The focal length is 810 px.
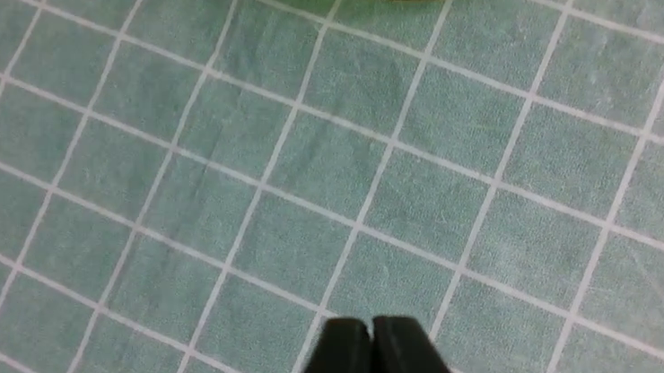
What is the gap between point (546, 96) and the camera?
343 mm

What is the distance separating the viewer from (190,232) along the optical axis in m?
0.370

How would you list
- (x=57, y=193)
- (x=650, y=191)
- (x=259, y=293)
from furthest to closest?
(x=57, y=193) > (x=259, y=293) > (x=650, y=191)

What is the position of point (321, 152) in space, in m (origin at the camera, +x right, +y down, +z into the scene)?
(-0.005, -0.015, 0.361)

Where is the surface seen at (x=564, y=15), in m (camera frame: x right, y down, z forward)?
(0.099, -0.073, 0.344)

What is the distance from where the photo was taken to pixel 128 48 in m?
0.391

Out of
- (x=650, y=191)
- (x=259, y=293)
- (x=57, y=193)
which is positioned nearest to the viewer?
(x=650, y=191)

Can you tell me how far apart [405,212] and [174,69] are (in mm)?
129

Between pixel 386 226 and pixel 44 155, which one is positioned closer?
pixel 386 226

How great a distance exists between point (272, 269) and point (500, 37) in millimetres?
142

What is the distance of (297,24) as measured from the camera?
37.0cm

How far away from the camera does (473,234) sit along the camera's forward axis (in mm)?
341

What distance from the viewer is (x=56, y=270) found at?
383mm

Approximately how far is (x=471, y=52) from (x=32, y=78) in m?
0.213

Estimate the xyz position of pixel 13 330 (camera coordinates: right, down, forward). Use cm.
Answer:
(-14.8, 6.7, 38.4)

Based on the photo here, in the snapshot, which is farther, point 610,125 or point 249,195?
point 249,195

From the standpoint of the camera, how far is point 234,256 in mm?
364

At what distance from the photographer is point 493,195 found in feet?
1.121

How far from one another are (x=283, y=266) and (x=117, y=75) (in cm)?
12.4

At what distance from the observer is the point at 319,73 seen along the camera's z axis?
366 mm

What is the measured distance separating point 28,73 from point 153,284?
125mm

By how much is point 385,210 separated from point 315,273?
0.134ft

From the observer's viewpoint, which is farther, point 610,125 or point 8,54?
point 8,54
